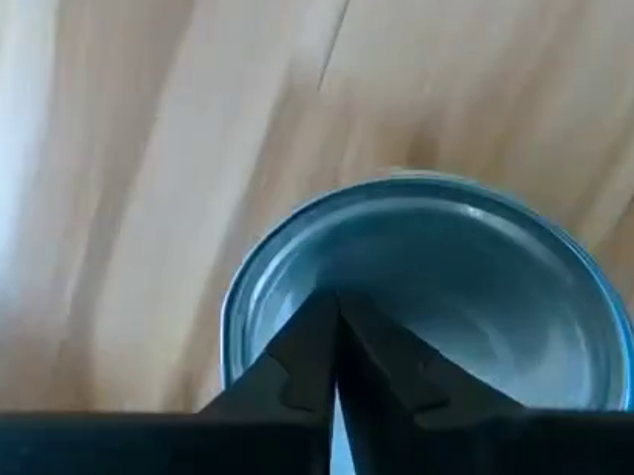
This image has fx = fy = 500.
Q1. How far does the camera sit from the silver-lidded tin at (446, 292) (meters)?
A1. 0.115 m

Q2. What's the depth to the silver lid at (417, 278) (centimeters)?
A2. 11.4 cm

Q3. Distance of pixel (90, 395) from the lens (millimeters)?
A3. 167 mm

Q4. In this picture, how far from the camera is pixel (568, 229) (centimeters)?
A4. 11.9 cm

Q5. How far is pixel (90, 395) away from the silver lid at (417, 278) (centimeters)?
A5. 12.2 cm

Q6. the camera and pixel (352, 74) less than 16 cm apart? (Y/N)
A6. Y

